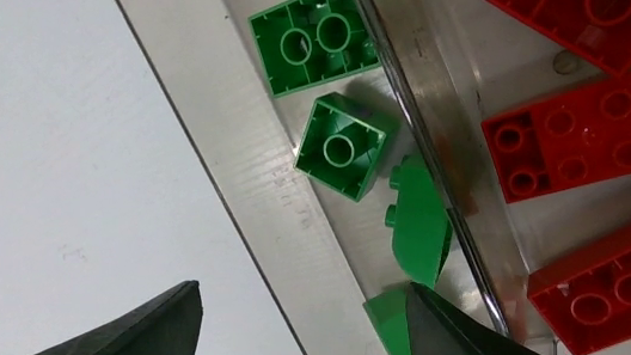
Q1. How much further along its pointing direction must the tool tip go to reach the level of the dark green lego at (313, 40)?
[A] 120 millimeters
[B] 85 millimeters
[C] 171 millimeters
A1. B

Q2. In this image, is the red lego at (602, 2) less than 60 millimeters from the tips of the fingers?
[A] No
[B] Yes
A2. A

Q3. In which direction and by how much should the end effector translate sideways to align with the dark green lego at (313, 40)? Roughly is fine.
A3. Right: 3 millimeters.

